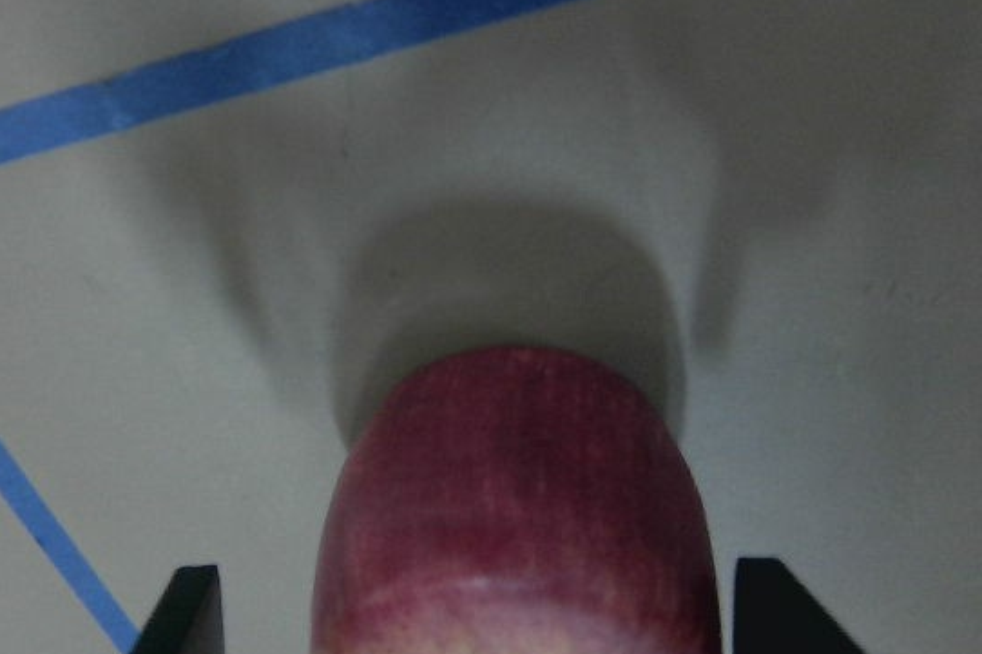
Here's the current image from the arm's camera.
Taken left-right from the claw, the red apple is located 4 millimeters right.
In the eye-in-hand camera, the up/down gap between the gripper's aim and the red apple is 19 millimeters up.
